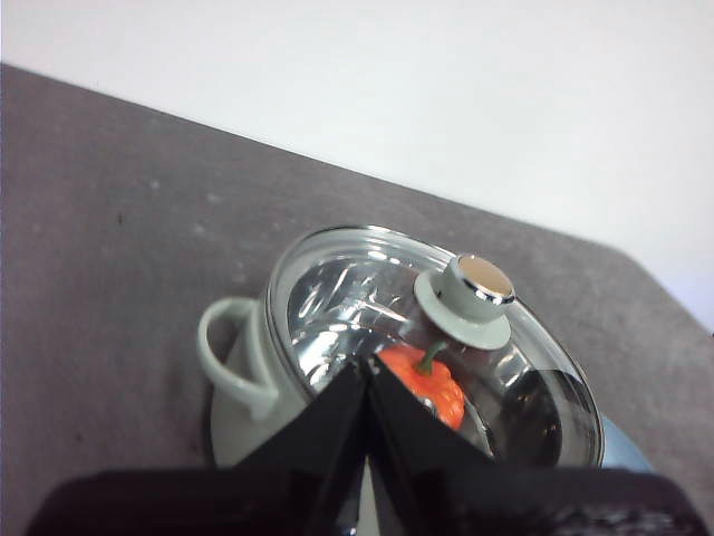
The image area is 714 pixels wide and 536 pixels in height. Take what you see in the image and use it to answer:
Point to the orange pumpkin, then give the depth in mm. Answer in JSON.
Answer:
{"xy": [430, 383], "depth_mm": 353}

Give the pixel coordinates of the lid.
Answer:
(424, 324)

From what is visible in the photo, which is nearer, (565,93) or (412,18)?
(412,18)

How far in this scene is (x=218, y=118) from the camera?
74.6cm

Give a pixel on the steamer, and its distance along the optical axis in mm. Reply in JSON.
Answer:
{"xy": [241, 373], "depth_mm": 288}

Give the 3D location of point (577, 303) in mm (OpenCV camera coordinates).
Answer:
(344, 56, 825)

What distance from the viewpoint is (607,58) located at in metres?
0.843

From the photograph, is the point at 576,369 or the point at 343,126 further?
the point at 343,126

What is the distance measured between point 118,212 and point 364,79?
41.8 centimetres

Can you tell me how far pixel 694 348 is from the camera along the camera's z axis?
35.02 inches

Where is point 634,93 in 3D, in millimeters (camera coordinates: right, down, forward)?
(475, -310, 900)

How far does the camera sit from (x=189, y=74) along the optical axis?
2.281 feet

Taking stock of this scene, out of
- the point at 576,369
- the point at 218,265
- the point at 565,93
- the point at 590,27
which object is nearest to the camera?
the point at 576,369

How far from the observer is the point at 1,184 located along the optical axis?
1.556 ft

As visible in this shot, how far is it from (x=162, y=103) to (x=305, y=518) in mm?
754

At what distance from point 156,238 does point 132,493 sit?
0.495 meters

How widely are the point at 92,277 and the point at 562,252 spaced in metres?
0.829

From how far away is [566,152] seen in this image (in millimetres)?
949

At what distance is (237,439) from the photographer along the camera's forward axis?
30.1 cm

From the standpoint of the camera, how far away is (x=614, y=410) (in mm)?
626
